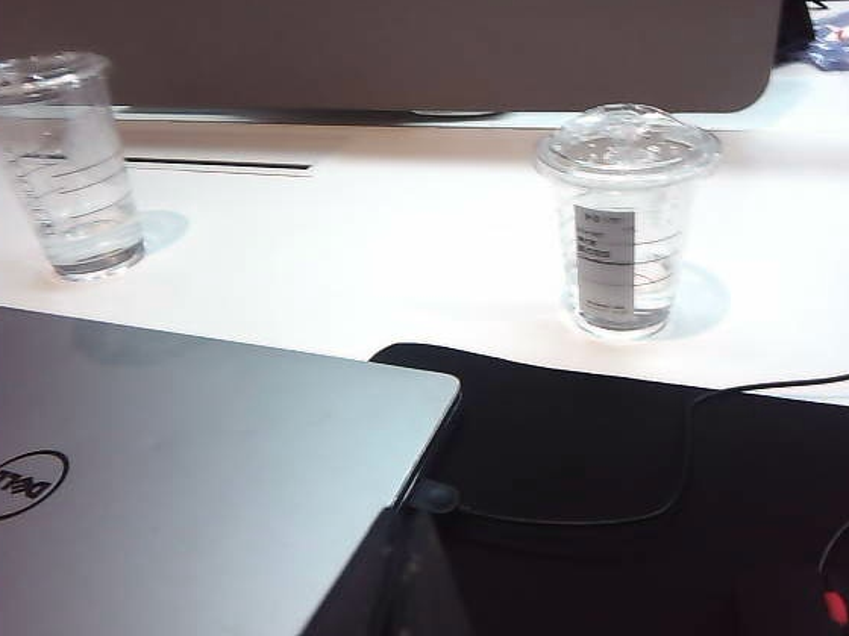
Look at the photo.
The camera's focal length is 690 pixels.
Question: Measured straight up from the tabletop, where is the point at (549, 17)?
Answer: 0.117 m

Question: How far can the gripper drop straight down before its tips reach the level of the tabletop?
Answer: 0.154 m

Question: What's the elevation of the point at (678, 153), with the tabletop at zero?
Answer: 0.109 m

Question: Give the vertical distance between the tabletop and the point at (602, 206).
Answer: 0.088 m

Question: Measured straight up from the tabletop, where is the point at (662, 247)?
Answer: 0.061 m

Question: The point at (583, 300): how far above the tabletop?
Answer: 0.025 m

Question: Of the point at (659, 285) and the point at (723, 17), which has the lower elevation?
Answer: the point at (659, 285)

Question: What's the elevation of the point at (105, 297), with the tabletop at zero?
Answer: 0.000 m

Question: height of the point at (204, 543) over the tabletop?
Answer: 0.025 m

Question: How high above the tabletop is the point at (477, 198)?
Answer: 0.000 m

